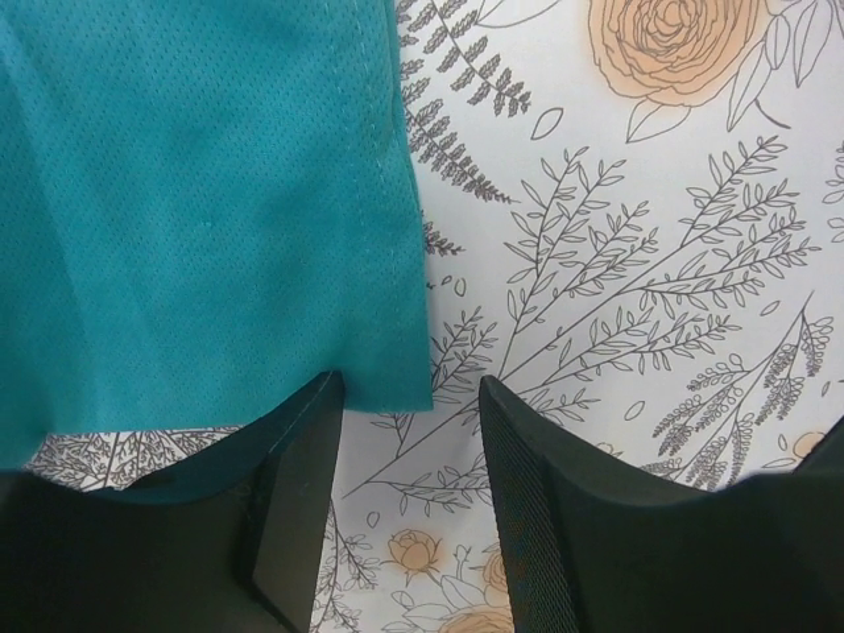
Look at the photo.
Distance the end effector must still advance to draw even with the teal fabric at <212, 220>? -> 1.9 cm
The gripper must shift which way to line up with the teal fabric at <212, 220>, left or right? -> Left
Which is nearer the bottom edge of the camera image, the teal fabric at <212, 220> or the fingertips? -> The fingertips
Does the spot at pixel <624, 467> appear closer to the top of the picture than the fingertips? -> No
